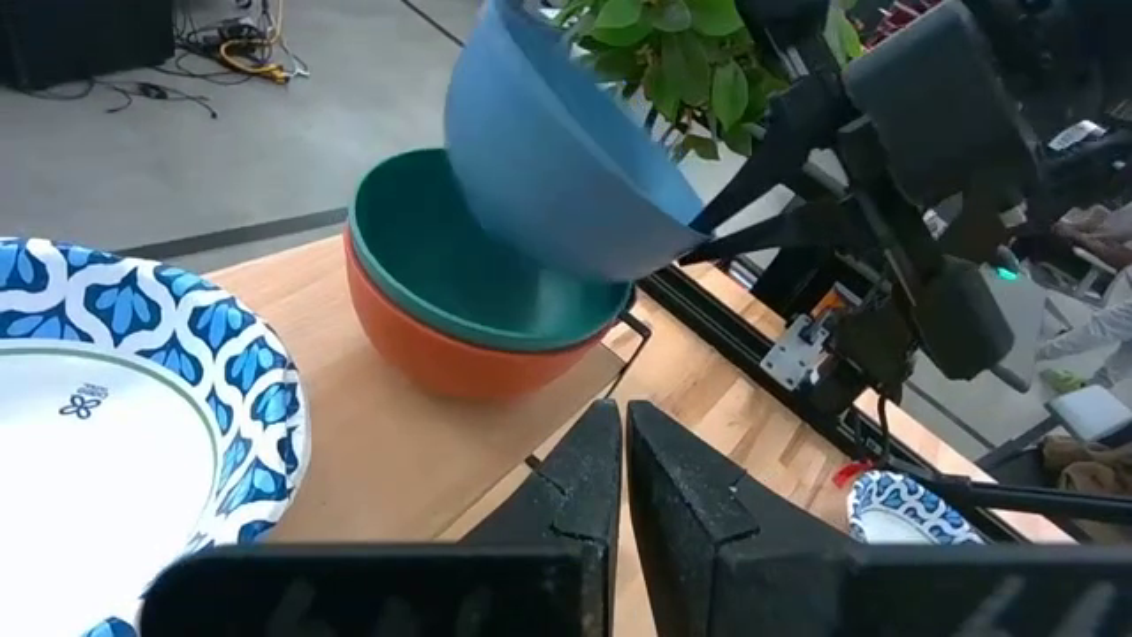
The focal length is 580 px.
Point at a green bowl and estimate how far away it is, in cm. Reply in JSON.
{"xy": [504, 303], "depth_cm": 33.2}
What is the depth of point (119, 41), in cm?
199.0
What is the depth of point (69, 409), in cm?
22.8
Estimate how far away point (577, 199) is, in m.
0.218
